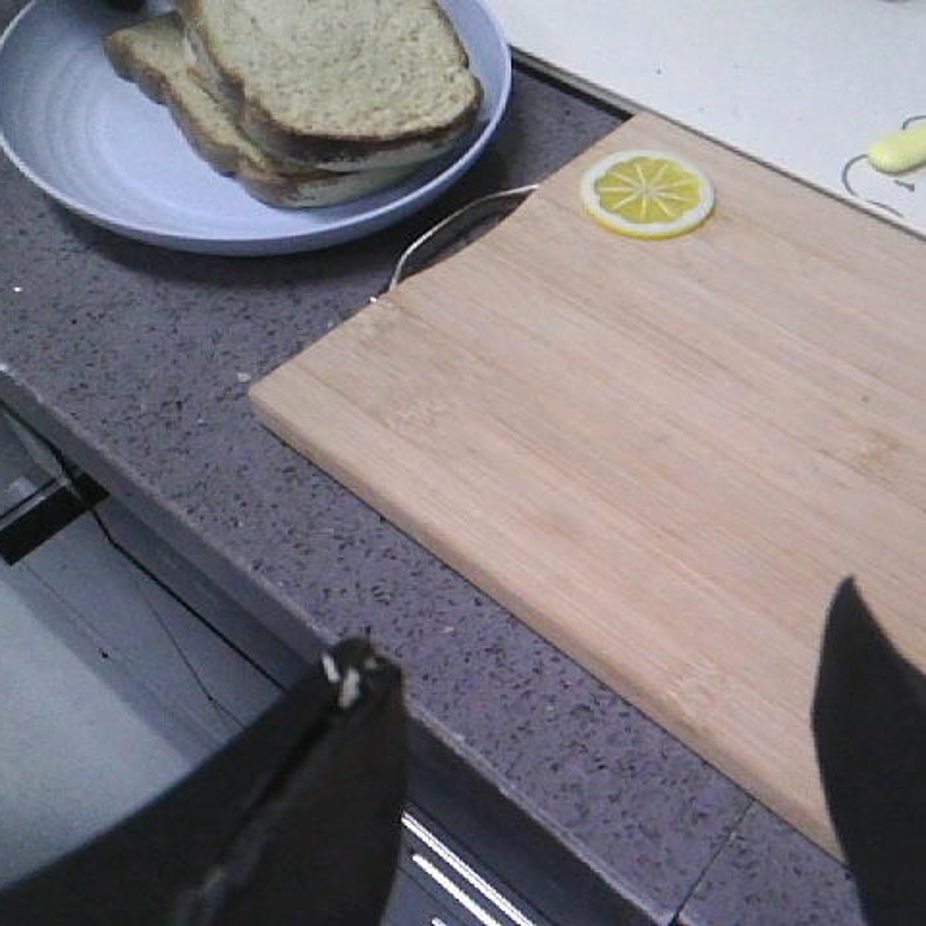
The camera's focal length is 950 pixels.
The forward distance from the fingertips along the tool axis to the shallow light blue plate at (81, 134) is 367 millimeters.
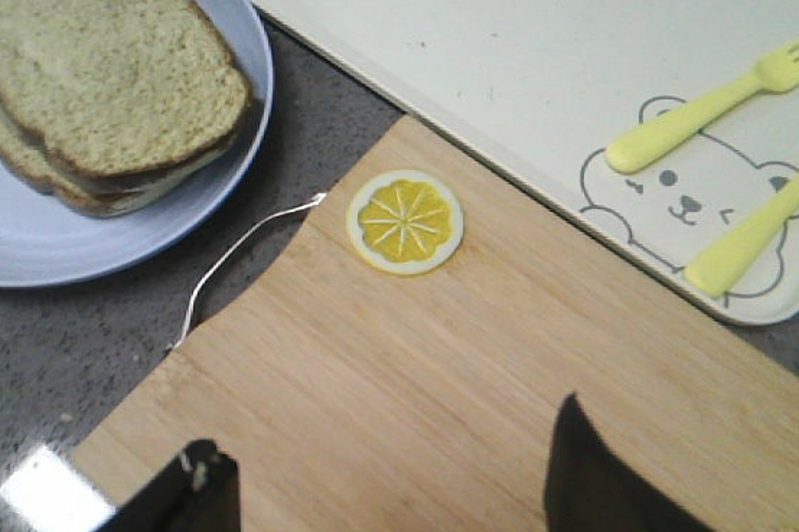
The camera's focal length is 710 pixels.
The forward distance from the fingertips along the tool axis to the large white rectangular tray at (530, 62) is 337 millimeters.
